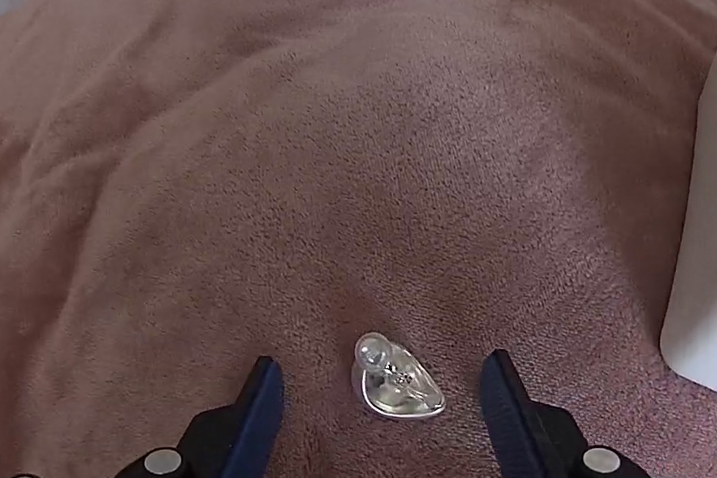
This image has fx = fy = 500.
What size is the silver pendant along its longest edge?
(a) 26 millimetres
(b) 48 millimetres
(a)
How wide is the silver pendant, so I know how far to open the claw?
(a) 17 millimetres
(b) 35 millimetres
(a)
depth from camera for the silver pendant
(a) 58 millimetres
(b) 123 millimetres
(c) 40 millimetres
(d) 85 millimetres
(b)
